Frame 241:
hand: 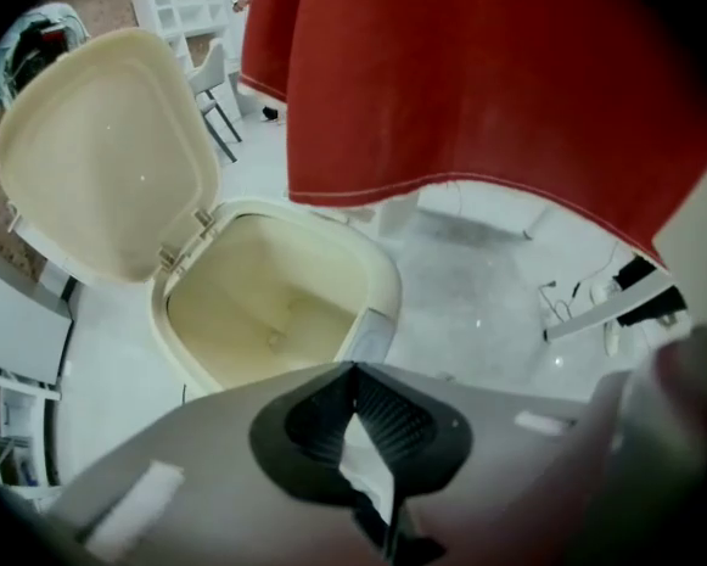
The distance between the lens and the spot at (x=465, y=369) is 0.486m.
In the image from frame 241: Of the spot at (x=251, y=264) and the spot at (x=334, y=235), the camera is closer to the spot at (x=334, y=235).
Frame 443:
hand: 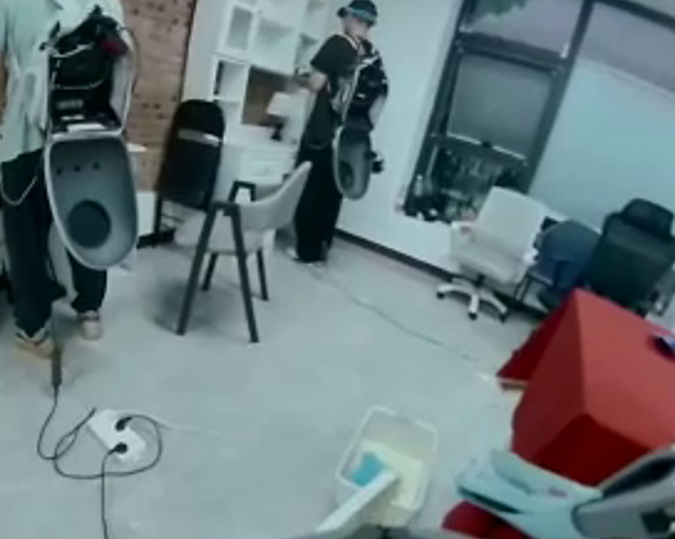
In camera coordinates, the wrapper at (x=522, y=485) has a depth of 0.267m.
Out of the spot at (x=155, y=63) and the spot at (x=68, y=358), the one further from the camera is the spot at (x=155, y=63).
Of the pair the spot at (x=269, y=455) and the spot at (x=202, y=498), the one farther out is the spot at (x=269, y=455).
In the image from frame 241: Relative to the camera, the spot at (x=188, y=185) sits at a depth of 0.153m.
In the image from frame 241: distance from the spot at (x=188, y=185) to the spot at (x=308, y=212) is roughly 0.151m
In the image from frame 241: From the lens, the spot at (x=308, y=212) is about 0.208m away.
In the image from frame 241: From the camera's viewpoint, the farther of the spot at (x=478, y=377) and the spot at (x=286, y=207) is the spot at (x=478, y=377).
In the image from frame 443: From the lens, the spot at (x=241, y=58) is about 2.288m away.
